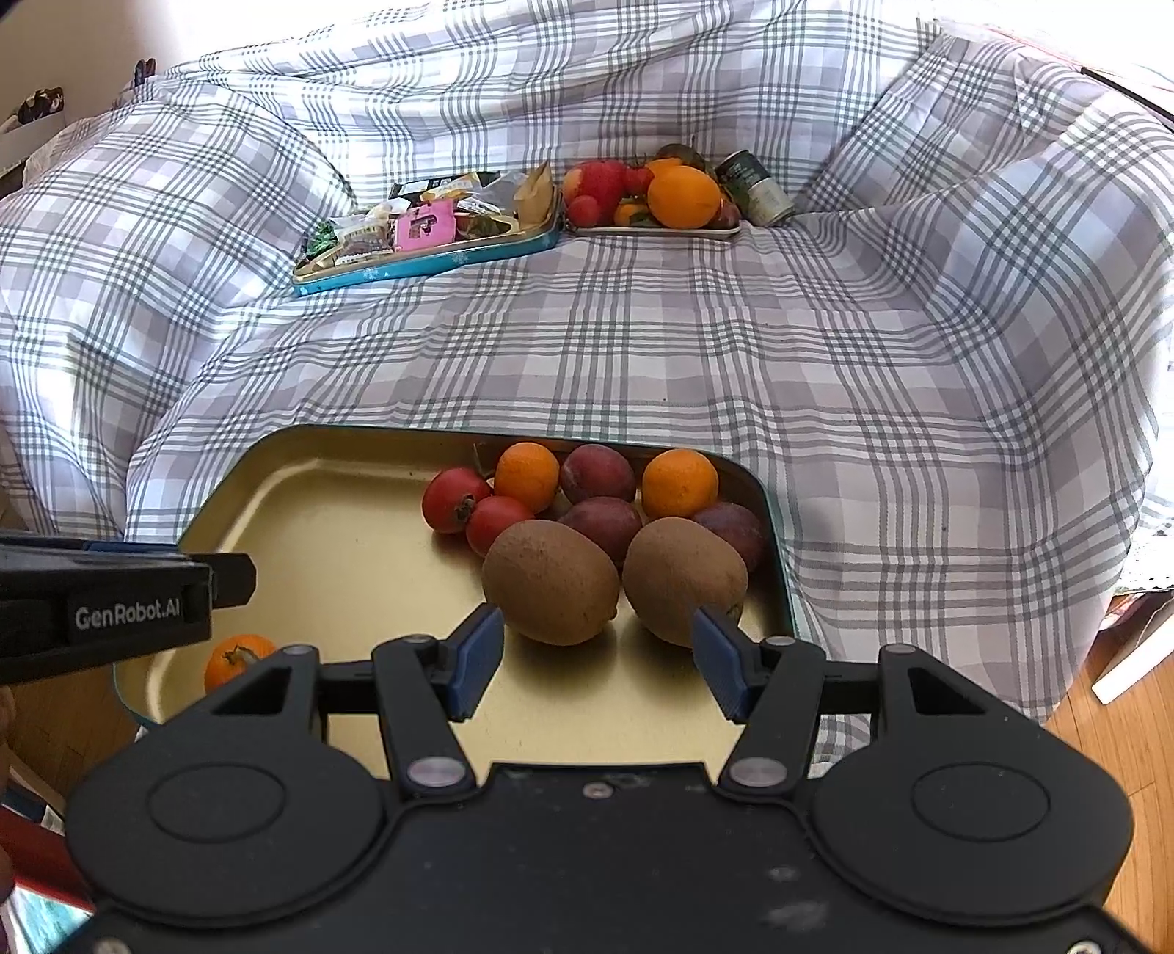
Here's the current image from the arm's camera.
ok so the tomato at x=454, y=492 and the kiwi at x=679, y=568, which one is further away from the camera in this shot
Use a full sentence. Out of the tomato at x=454, y=492 and the kiwi at x=679, y=568, the one further from the camera is the tomato.
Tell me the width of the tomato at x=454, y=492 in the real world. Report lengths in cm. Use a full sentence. The real width of the tomato at x=454, y=492 is roughly 4 cm.
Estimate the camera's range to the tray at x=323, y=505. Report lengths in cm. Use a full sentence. From the viewpoint of this photo, the tray at x=323, y=505 is 30 cm away.
